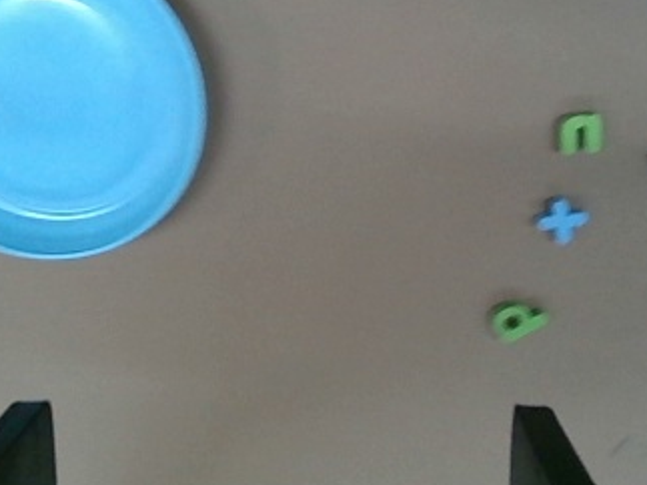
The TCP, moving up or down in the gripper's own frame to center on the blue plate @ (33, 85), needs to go 3 inches up.
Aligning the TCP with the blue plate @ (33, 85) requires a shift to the left.
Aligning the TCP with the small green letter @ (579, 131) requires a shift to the right.
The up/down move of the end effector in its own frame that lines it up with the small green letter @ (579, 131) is 2 inches up.
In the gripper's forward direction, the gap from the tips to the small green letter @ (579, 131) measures 12 inches.
